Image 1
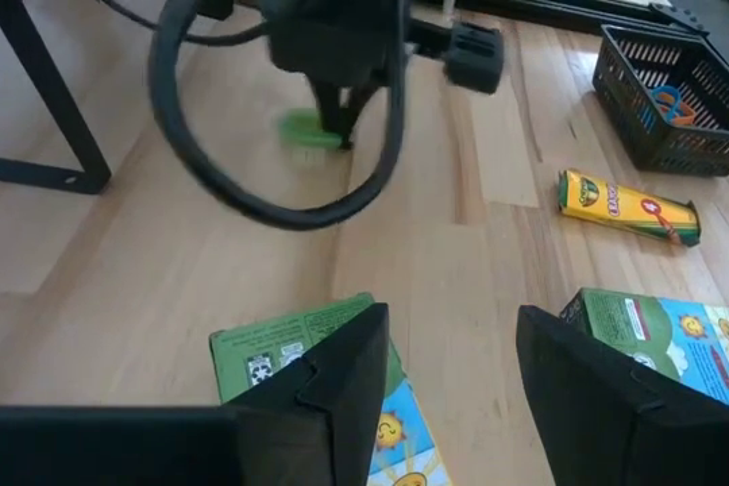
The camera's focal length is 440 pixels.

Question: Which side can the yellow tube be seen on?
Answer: right

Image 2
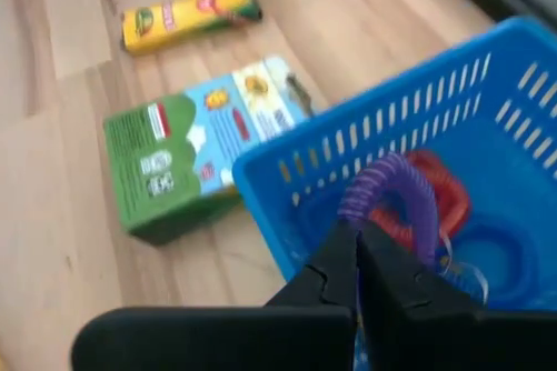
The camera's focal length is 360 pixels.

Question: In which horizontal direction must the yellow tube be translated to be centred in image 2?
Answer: right

